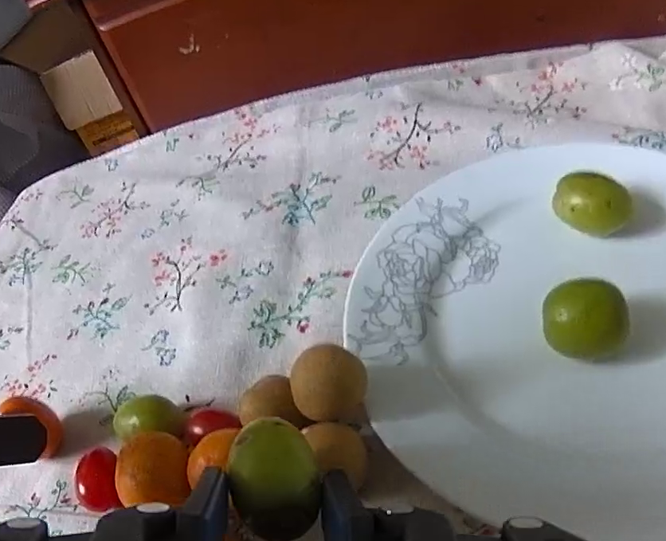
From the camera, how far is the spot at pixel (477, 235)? ~27.1cm
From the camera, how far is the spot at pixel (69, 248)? ~37.8cm
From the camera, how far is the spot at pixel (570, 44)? ~35.9cm
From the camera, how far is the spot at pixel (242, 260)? ~30.9cm
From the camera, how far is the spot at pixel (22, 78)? ~53.8cm
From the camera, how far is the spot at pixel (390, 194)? ~31.9cm
